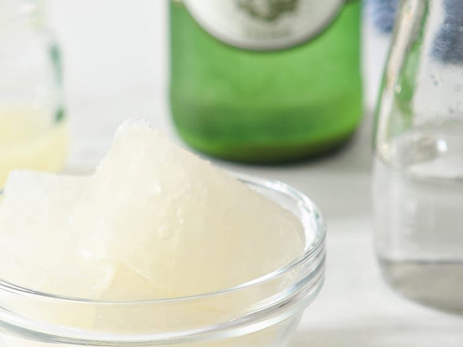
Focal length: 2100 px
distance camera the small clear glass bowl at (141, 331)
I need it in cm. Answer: 50.0 cm.
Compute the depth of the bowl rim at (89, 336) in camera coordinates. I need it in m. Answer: 0.500 m.
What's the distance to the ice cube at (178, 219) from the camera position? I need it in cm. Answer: 51.0 cm.
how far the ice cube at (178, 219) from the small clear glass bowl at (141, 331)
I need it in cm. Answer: 3.0 cm.
